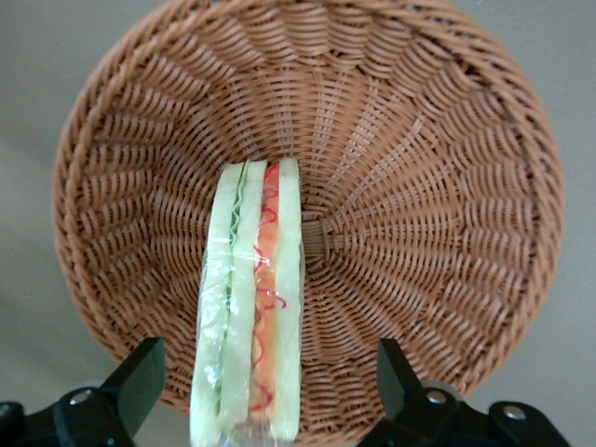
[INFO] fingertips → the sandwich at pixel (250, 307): 2 cm
